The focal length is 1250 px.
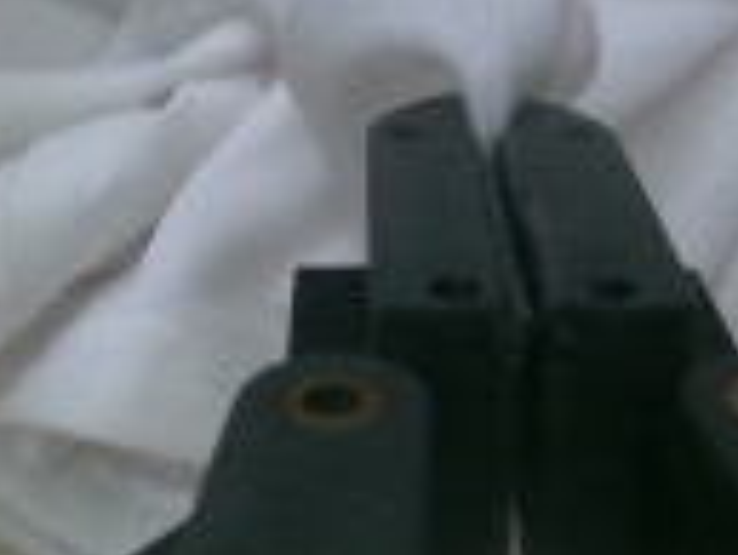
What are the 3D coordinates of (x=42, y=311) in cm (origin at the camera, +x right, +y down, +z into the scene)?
(-4.9, 0.5, 18.9)

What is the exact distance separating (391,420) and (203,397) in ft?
0.34

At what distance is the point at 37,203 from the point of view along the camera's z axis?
185mm

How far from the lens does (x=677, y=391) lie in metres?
0.08

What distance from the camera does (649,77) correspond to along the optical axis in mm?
168

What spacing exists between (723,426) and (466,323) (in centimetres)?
1.7

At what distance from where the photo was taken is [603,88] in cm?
16.6

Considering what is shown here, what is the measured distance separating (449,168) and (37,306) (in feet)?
0.34

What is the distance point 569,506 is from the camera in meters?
0.08

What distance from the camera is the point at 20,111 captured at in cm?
20.0

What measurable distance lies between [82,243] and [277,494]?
127 millimetres

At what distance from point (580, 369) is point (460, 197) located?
0.066 feet

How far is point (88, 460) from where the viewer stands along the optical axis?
0.610 ft

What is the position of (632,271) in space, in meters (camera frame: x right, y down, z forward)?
(0.017, -0.001, 0.083)

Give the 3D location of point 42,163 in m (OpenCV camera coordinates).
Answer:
(-0.049, -0.017, 0.187)

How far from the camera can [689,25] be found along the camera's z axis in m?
0.17

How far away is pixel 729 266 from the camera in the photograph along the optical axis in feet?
0.53
